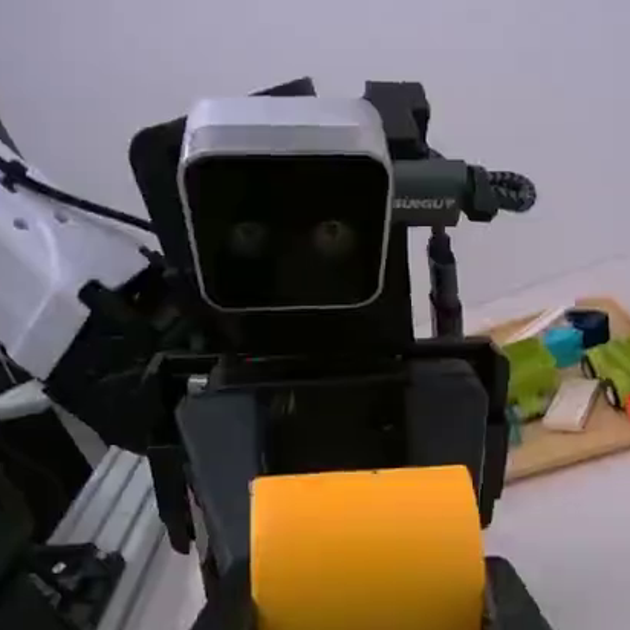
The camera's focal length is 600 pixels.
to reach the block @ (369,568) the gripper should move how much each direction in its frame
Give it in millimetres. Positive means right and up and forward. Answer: (-1, +14, -9)
